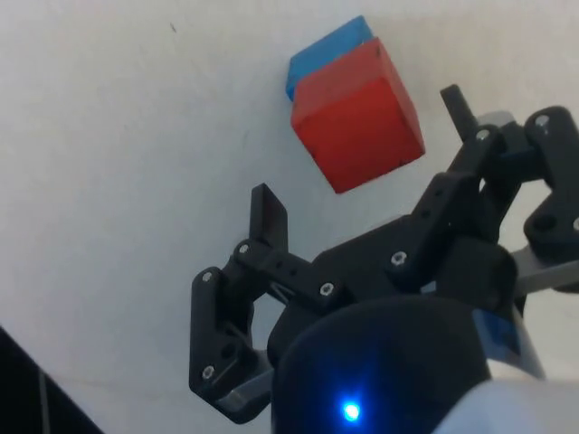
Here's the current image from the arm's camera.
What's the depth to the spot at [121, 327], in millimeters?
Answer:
517 mm
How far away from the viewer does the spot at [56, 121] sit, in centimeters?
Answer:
38.2 cm
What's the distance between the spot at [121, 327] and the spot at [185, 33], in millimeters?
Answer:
294 mm
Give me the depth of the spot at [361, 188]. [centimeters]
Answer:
39.9 cm
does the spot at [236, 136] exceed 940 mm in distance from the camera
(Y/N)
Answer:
N
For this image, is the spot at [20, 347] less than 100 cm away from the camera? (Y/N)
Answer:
Y
